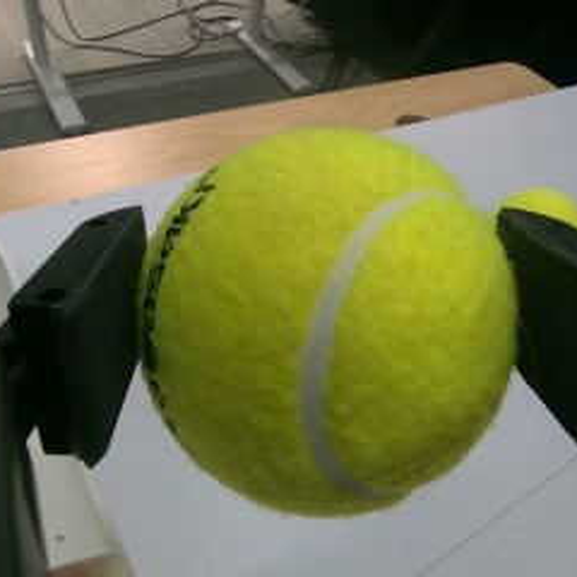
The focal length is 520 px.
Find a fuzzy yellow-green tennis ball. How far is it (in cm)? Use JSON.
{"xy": [325, 299], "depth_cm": 6.0}
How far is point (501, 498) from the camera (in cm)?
26.5
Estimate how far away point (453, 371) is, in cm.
6.5
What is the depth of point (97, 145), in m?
0.437
